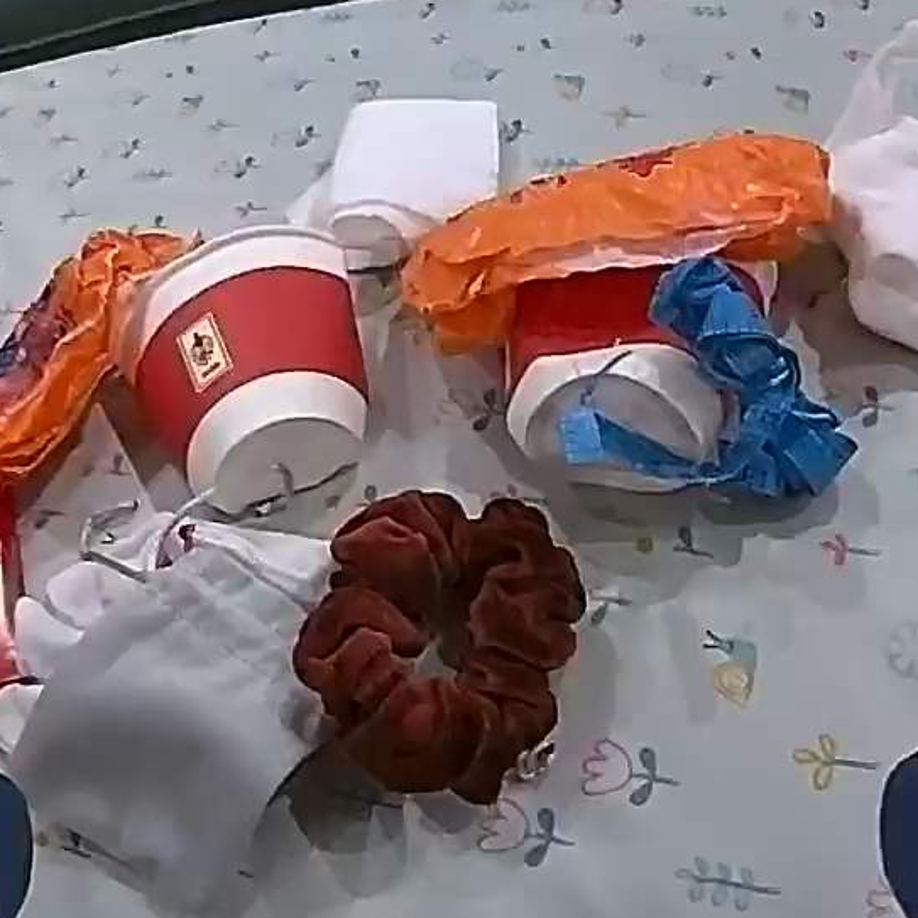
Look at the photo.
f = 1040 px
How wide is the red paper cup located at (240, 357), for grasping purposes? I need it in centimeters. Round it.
I'd put it at 8 centimeters.
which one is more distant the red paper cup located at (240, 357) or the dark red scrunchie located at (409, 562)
I think the red paper cup.
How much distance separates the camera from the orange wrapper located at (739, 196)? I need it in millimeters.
I'd estimate 288 millimeters.
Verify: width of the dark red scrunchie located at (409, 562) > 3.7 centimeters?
Yes.
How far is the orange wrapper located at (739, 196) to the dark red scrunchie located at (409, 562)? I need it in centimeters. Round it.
14 centimeters
